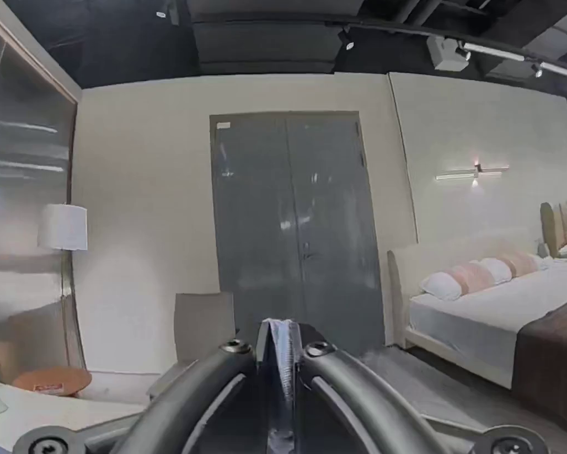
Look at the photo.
The camera sees pixel column 38, row 25 at a depth of 2.41 meters.
Ranking pixel column 440, row 380 and pixel column 297, row 30 by depth, the farther comes out as pixel column 297, row 30.
Pixel column 492, row 330 and pixel column 455, row 126 are 2.43 meters apart.
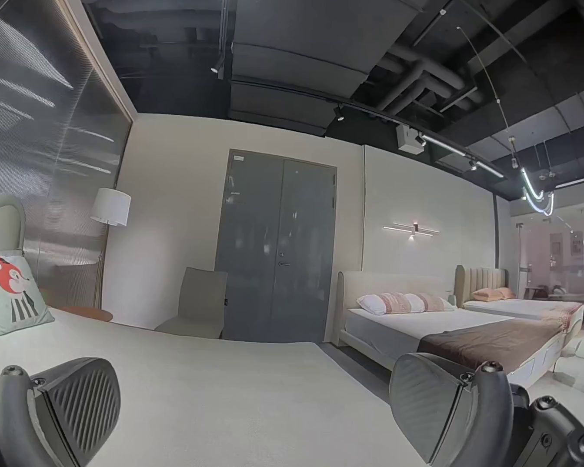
The camera sees pixel column 355, row 213 at a depth of 3.33 meters.
Pixel column 289, row 115 and pixel column 324, row 348 are 2.95 meters apart.
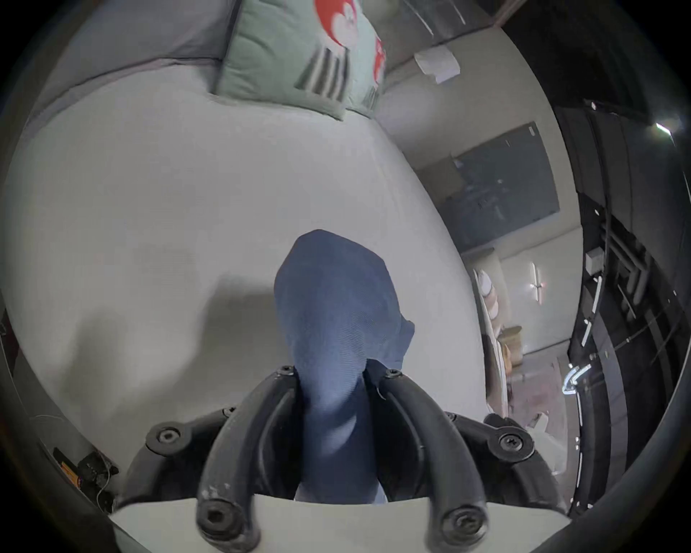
The camera sees pixel column 361, row 112 at a depth of 0.68 meters.
Pixel column 305, row 133 and pixel column 516, row 215 are 3.39 meters apart.
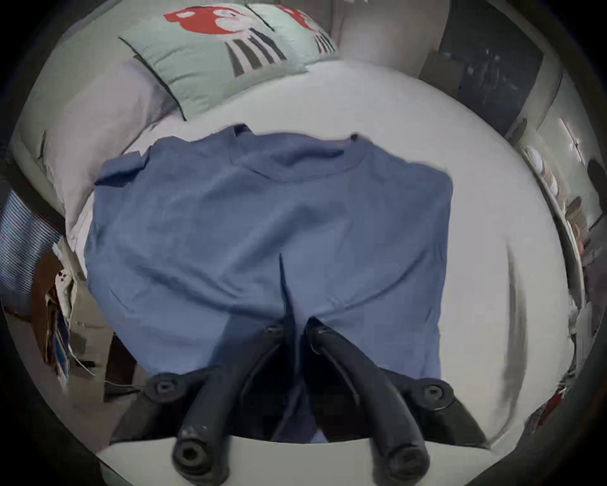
The camera sees pixel column 234, row 224 at a depth of 0.15 meters.
Pixel column 234, row 224 and pixel column 307, row 265 are 0.07 meters apart.
